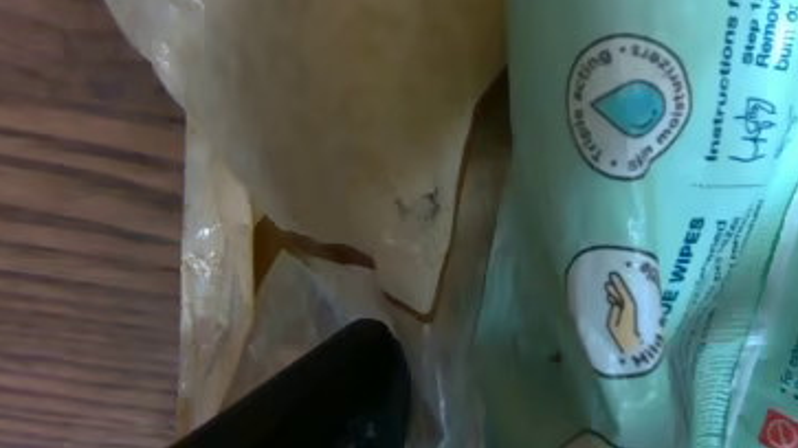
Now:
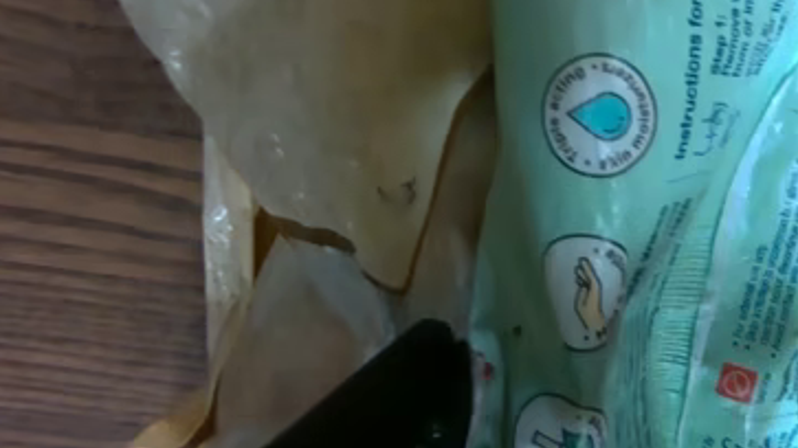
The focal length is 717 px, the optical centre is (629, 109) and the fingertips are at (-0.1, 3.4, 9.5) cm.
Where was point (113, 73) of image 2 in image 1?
[106, 50]
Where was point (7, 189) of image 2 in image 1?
out of view
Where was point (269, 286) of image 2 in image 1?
[274, 308]
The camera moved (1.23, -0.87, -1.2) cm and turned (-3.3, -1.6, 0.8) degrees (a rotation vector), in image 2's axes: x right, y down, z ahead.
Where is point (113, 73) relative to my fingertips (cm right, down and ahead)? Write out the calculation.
In image 1: (106, 50)
Lens distortion: small
Without the rotation = (106, 50) rotated by (3.3, 1.6, -0.8) degrees = (132, 17)
Disparity in y = 17 - 73 = -56 px
Pixels from centre = 17 - 109 = -92 px
Depth = (focal length * move down - pixels from centre * move ahead) / disparity = (717 * (-0.87) - (-92) * (-1.2)) / (-56) = (-623.79 - 110.4) / (-56) = -734.19 / (-56) = 13.1 cm
Right of the camera ≈ -9.6 cm
Down from the camera ≈ -0.7 cm
Offset = (right, down, depth) - fingertips = (-9.6, -0.7, 13.1) - (-0.1, 3.4, 9.5) = (-9.5, -4.1, 3.6) cm
Between the fingers? no
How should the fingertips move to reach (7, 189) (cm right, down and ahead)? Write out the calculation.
In image 1: out of view, so can't triangulate
Depth ≈ 13.8 cm
Right of the camera = (x - centre x) * depth / focal length = (7 - 629) * 13.8 / 717 = -12.0 cm
Down from the camera = (y - centre y) * depth / focal length = (189 - 109) * 13.8 / 717 = 1.5 cm
Offset = (right, down, depth) - fingertips = (-12.0, 1.5, 13.8) - (-0.1, 3.4, 9.5) = (-11.9, -1.9, 4.3) cm
Between the fingers? no
